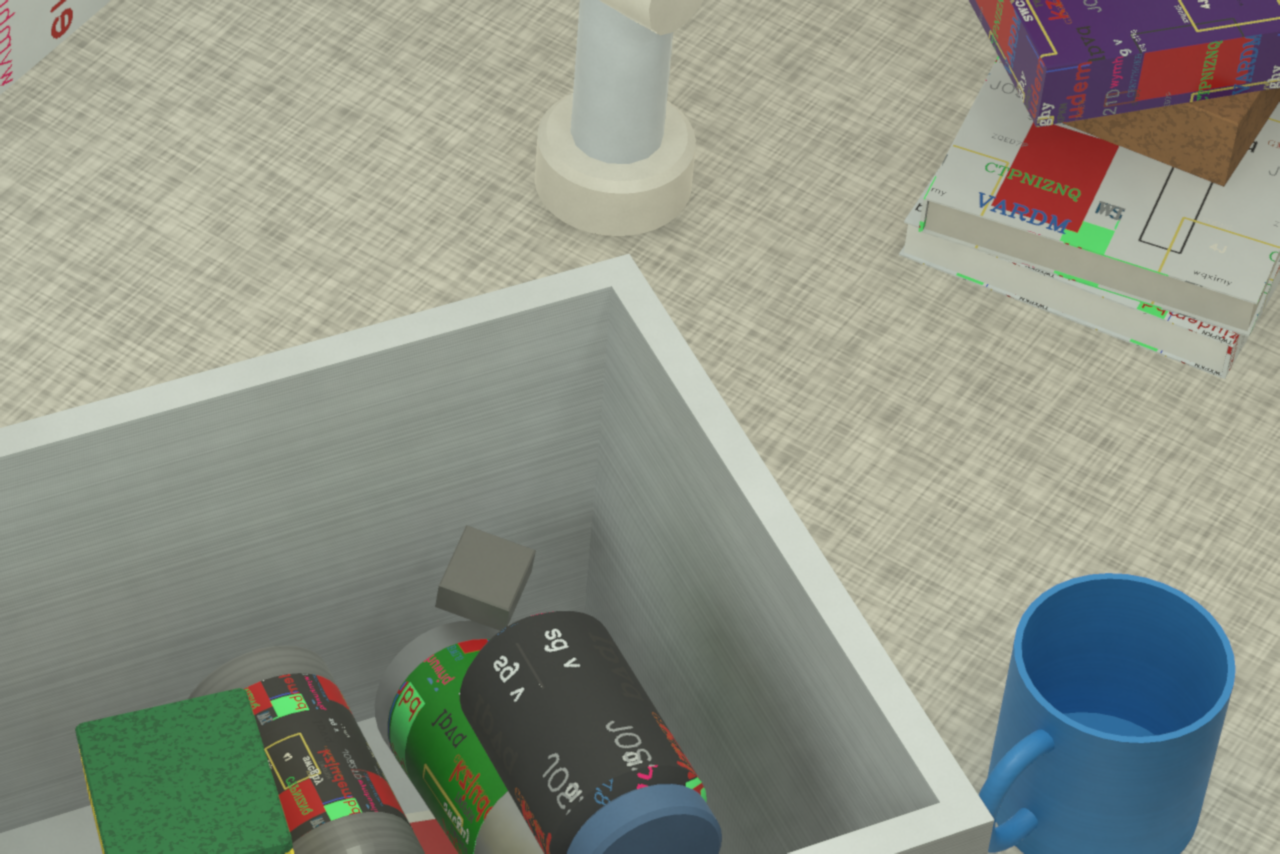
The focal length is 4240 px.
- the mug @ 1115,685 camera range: 1.77 metres
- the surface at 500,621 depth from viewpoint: 1.66 metres
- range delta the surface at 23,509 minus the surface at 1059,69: -0.32 metres
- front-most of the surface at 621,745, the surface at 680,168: The surface at 621,745
